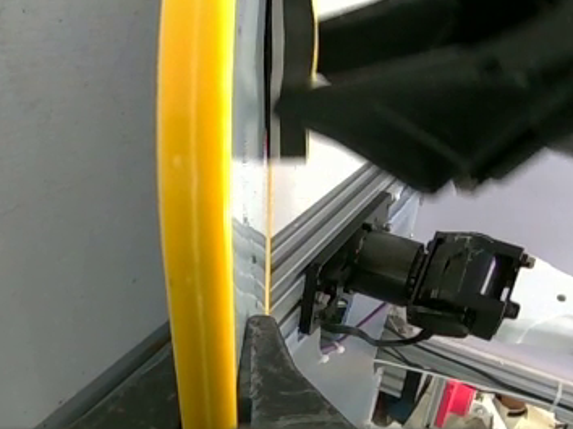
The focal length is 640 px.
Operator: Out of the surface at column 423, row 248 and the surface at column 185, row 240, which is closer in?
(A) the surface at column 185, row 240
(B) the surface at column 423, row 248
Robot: A
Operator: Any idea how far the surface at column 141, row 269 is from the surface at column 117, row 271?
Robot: 1.7 cm
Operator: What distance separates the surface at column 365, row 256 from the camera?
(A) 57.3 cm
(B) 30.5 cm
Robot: A
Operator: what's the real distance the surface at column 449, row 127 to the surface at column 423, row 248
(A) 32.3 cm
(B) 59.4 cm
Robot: A
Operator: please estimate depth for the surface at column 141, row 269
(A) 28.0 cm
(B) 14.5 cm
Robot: A
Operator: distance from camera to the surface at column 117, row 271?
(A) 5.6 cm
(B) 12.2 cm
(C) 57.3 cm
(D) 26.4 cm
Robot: D
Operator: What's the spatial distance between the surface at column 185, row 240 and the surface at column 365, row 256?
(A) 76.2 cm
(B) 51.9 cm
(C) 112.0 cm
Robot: B
